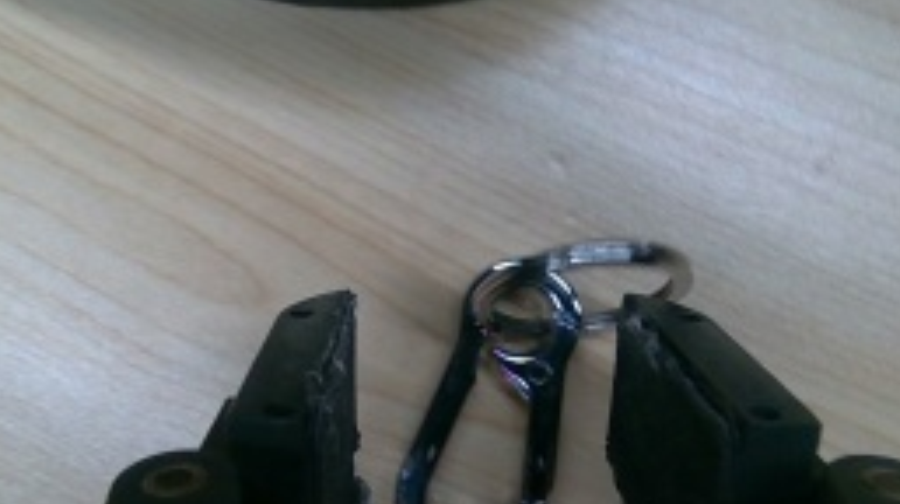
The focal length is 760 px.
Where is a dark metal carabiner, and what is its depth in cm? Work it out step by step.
Pixel: (534, 365)
Endpoints: (434, 400), (557, 427)
Size in the image = √((557 - 434)² + (427 - 400)²) = 126 px
True size ≈ 2.0 cm
Depth = focal length · true size / size in the image = 760 · 2.0 / 126 = 12.1 cm
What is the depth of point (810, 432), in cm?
7.0
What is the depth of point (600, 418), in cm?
12.1
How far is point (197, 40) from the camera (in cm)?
11.8
